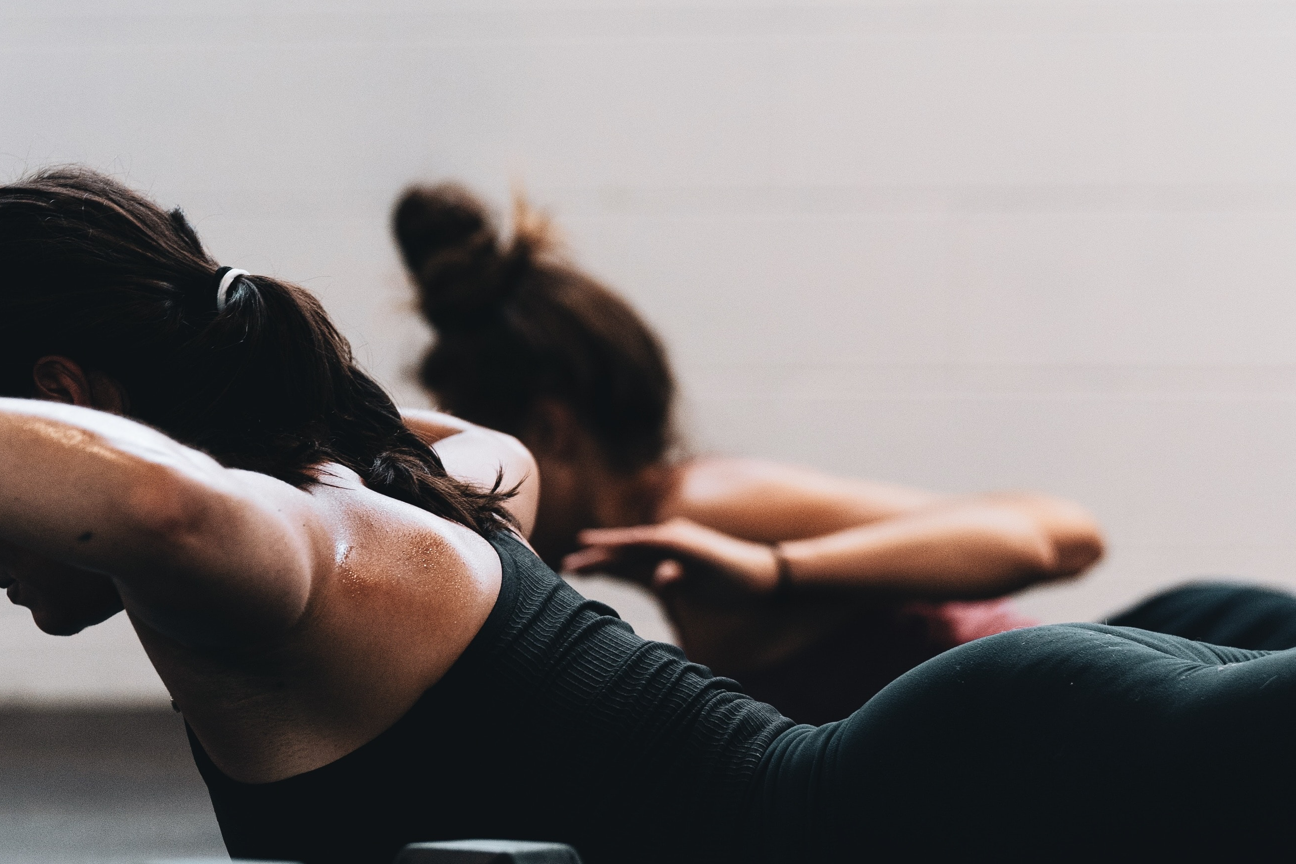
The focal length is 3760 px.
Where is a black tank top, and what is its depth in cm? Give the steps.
Location: (562, 781)
Edges: (192, 745), (803, 804)
Size in the image = √((803 − 192)² + (804 − 745)²) = 614 px
True size ≈ 32.6 cm
Depth = focal length × true size ÷ size in the image = 3760 × 32.6 ÷ 614 = 199.6 cm
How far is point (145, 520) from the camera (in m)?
1.74
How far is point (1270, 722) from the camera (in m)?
1.86
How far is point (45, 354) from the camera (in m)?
1.94
